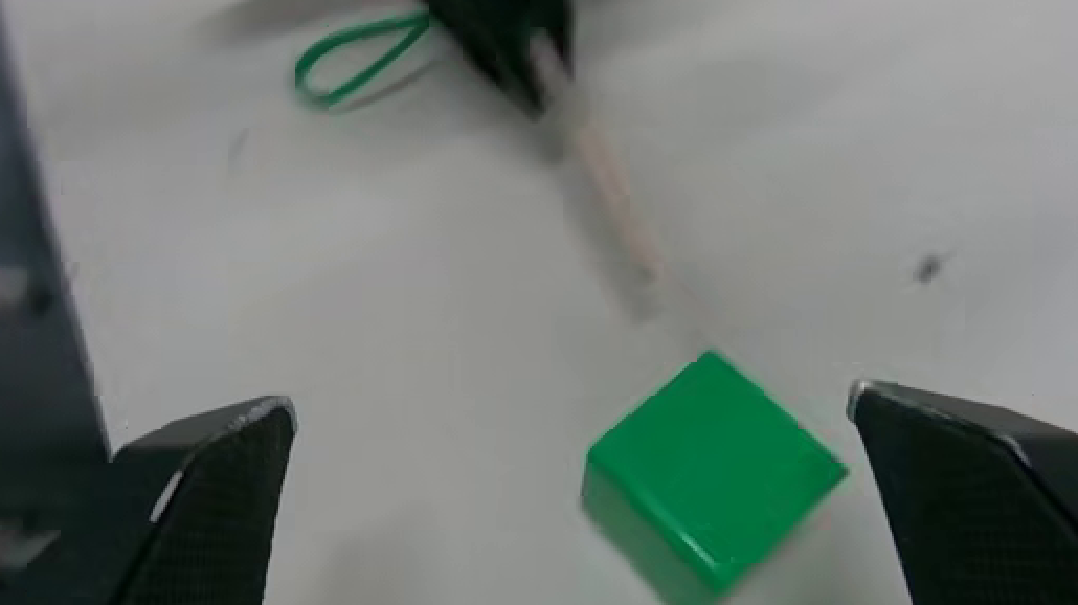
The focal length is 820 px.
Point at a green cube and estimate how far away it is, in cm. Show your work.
Location: (710, 476)
Endpoints: (630, 410), (774, 554)
Size in pixels = √((774 − 630)² + (554 − 410)²) = 204 px
Physical size ≈ 3.0 cm
Depth = focal length × physical size / size in pixels = 820 × 3.0 / 204 = 12.1 cm
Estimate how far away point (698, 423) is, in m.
0.127
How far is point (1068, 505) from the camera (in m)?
0.066
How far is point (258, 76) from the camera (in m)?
0.201
